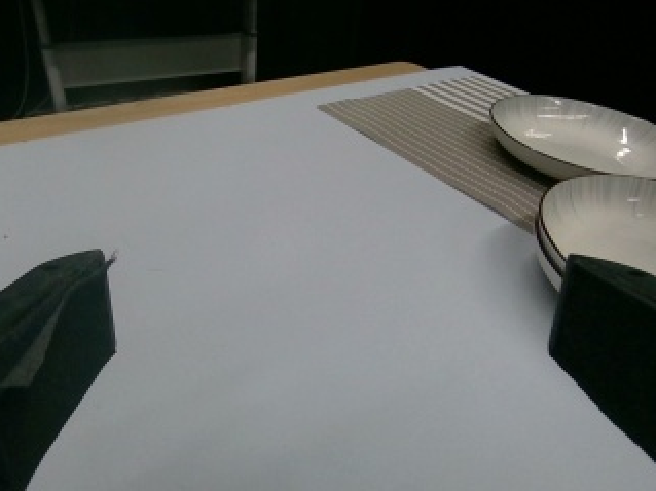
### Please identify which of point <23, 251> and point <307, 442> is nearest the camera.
Point <307, 442> is nearer the lens.

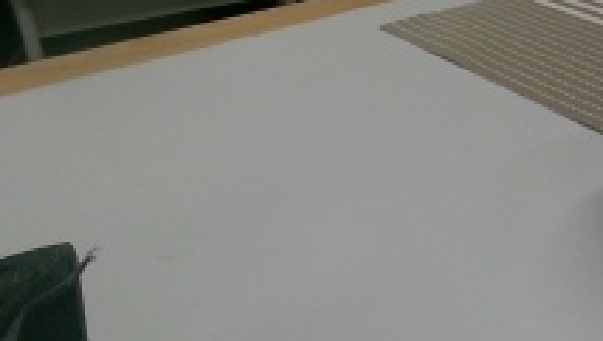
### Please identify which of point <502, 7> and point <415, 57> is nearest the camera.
Point <415, 57> is nearer the lens.

